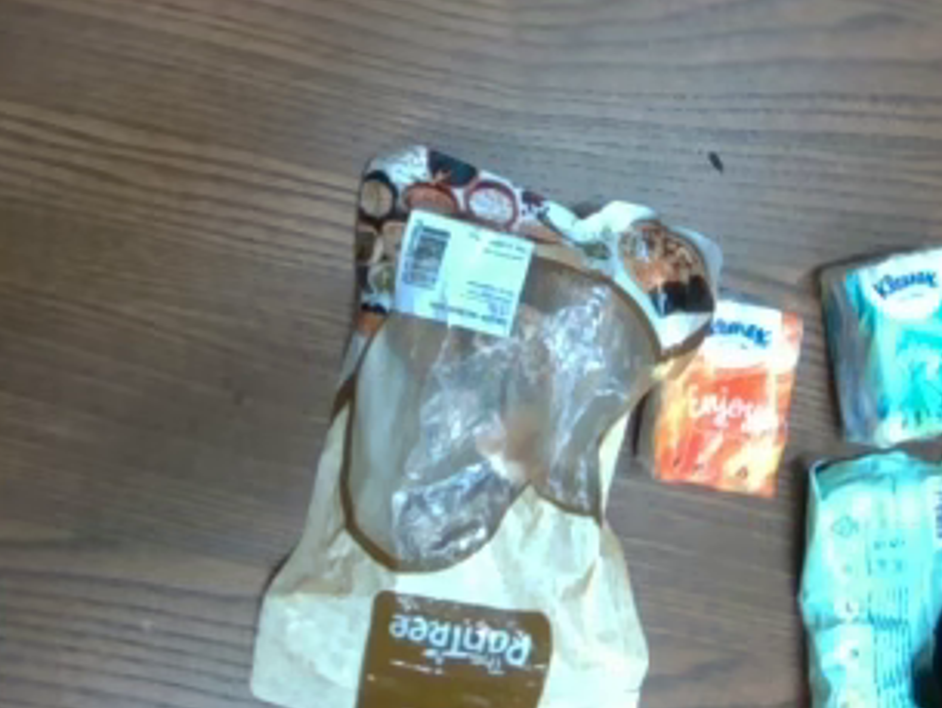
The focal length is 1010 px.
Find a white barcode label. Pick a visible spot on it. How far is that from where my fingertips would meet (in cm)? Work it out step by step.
Where the fingertips would meet: pixel (447, 603), depth ≈ 9.5 cm
White barcode label: pixel (461, 270), depth ≈ 37.8 cm
Forward = object depth − fingertip depth = 37.8 − 9.5 = 28.3 cm
Right of the fingertips ≈ 0.3 cm
Down from the fingertips ≈ -2.5 cm
Total distance = √(forward² + right² + down²) = √(28.3² + 0.3² + (-2.5)²) = 28.4 cm
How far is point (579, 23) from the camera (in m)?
0.413
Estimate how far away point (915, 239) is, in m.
0.427
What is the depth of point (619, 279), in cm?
38.4
